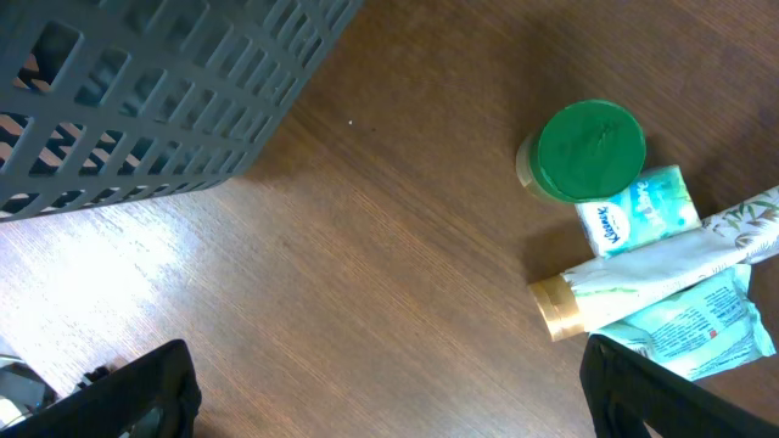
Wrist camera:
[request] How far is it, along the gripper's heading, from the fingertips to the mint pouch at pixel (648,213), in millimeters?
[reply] 199mm.
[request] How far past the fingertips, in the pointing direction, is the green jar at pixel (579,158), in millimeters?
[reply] 173mm.
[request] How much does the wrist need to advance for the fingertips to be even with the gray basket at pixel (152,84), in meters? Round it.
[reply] 0.12m.
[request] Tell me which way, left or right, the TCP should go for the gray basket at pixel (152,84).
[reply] Left.
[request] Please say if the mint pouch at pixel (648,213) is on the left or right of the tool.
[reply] Right.
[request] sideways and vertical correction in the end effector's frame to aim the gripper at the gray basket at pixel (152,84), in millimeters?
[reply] Left 112mm, up 48mm.
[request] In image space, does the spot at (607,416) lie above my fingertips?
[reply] No.
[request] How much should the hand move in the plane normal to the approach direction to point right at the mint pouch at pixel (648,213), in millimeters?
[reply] Right 194mm, down 54mm.
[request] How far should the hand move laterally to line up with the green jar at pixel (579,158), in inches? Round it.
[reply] Right 5in.
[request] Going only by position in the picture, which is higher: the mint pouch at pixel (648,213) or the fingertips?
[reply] The mint pouch at pixel (648,213).
